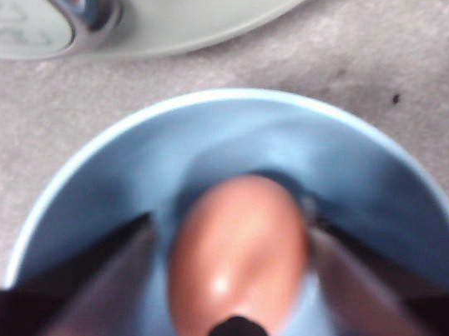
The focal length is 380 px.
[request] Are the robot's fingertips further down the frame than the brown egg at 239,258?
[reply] no
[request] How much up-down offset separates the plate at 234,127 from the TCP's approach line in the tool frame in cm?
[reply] up: 3.6 cm
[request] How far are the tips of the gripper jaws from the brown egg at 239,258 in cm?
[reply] about 2.0 cm
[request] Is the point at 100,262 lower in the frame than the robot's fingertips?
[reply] yes
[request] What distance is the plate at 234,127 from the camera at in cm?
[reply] about 11.6 cm
